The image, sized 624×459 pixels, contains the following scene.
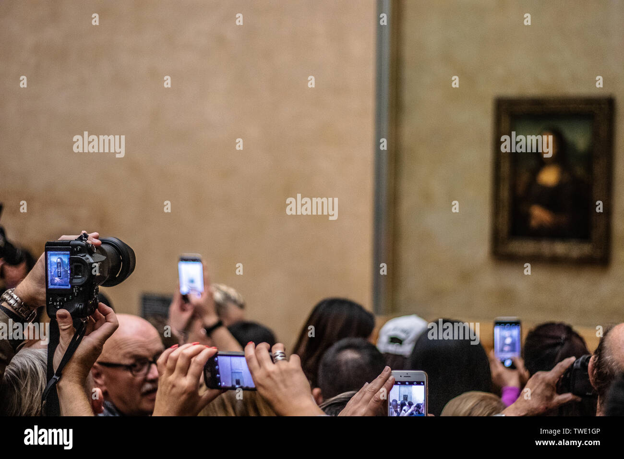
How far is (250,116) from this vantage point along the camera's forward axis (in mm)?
14781

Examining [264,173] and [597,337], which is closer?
[597,337]

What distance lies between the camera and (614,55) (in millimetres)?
13156

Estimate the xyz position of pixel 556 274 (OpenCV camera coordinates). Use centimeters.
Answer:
(244, 45, 1354)

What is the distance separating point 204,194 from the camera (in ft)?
49.5

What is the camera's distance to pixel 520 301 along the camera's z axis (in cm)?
1376

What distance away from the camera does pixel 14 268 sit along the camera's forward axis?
6238 millimetres

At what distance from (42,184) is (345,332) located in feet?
29.3

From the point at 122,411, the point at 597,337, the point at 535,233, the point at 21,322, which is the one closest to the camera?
the point at 21,322

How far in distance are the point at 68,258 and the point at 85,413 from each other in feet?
1.50

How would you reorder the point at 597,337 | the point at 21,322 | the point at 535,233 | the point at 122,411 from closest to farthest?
1. the point at 21,322
2. the point at 122,411
3. the point at 597,337
4. the point at 535,233

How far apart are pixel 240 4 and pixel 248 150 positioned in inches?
62.4

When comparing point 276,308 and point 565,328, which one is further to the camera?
point 276,308

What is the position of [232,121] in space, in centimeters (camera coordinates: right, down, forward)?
(-88, -119, 1488)

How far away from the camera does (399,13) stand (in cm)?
1416

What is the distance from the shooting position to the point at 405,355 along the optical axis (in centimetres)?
750

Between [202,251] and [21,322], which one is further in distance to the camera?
[202,251]

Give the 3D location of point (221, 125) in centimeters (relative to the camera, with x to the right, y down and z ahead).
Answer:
(-100, -114, 1493)

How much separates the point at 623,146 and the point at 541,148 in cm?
79

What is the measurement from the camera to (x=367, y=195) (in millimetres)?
14156

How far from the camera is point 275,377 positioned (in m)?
3.96

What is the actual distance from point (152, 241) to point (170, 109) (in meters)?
1.52

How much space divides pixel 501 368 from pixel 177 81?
952 cm
